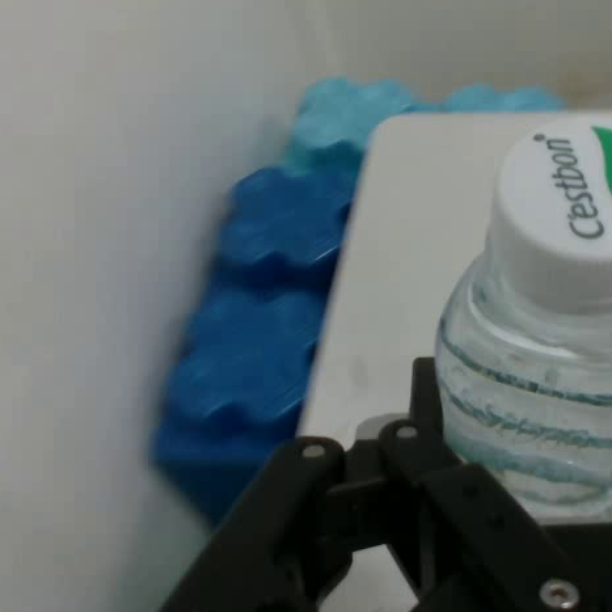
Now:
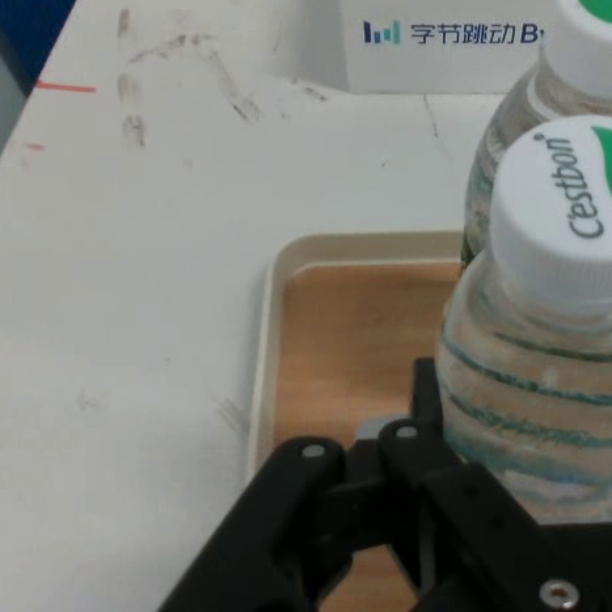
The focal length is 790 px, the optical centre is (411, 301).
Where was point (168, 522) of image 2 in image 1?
out of view
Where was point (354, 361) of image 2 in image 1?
out of view
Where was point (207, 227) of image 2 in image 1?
out of view
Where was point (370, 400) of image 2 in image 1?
out of view
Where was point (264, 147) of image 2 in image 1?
out of view
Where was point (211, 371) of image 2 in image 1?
out of view
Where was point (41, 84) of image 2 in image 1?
out of view
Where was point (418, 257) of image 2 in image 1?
out of view
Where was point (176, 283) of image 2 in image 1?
out of view
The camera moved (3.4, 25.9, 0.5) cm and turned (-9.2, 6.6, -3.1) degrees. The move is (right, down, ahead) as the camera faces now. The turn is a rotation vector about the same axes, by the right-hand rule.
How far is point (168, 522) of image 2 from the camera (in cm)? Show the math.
In image 1: out of view, so can't triangulate
Depth by eye ≈ 32.5 cm
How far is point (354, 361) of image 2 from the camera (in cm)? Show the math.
In image 1: out of view, so can't triangulate
Depth by eye ≈ 35.8 cm
